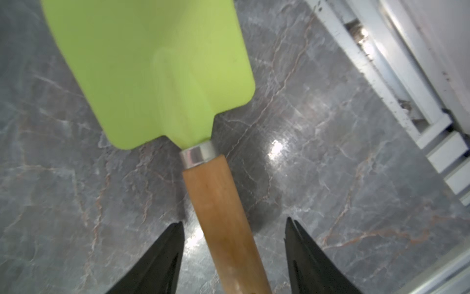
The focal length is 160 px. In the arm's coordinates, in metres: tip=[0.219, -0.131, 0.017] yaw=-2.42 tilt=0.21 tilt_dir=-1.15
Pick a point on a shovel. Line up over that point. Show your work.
Shovel: at (155, 56)
Where the gripper would land: (232, 237)
Gap right in the picture ≈ -0.034 m
Gap up in the picture ≈ 0.089 m
Picture right, in the arm's axes = (cos(yaw), sin(yaw)) = (cos(-2.42), sin(-2.42)) = (-0.751, -0.661)
Picture up, in the arm's axes = (-sin(yaw), cos(yaw)) = (0.661, -0.751)
Move = gap right × picture right + gap up × picture up = -0.034 × (-0.751, -0.661) + 0.089 × (0.661, -0.751) = (0.084, -0.044) m
New position = tip + move = (0.219, -0.131) + (0.084, -0.044) = (0.303, -0.175) m
Distance to move = √(0.084² + (-0.044)²) = 0.095 m
Already lined up (within 0.02 m)? 0.095 ≥ 0.02, so no
